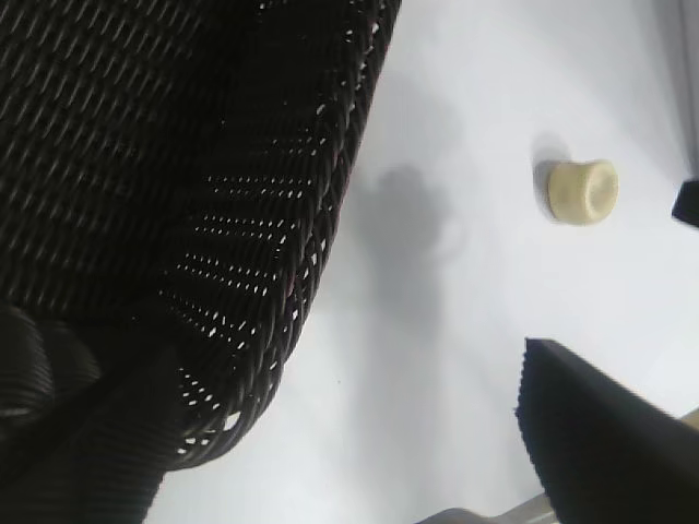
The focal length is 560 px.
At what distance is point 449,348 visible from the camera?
513 mm

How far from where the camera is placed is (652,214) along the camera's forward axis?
0.74m

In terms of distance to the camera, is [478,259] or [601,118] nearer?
[478,259]

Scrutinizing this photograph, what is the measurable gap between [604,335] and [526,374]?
604mm

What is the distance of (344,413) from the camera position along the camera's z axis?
1.449 ft

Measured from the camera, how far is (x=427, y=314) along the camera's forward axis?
0.50m

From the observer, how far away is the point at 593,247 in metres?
0.66

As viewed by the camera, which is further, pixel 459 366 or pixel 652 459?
pixel 459 366

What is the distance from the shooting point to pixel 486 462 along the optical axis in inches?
21.17

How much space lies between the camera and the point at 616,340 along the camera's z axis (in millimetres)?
679

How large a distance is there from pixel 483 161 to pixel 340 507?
0.34m

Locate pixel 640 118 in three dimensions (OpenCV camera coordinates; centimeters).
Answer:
(36.9, -16.9, 73.7)

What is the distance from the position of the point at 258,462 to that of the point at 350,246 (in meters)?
0.17

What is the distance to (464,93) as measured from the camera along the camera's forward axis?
1.766ft

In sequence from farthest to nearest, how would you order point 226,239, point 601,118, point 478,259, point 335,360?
point 601,118, point 478,259, point 335,360, point 226,239

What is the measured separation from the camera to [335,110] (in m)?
0.29

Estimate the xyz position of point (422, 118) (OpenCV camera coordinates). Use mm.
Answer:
(59, -116, 502)

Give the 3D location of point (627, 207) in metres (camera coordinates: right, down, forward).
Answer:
(0.338, -0.051, 0.707)

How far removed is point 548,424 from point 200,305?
21.9 centimetres

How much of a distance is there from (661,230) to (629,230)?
82 millimetres

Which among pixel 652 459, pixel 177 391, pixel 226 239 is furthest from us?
pixel 226 239

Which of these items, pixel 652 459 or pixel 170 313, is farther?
pixel 170 313

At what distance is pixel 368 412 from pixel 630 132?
1.679ft
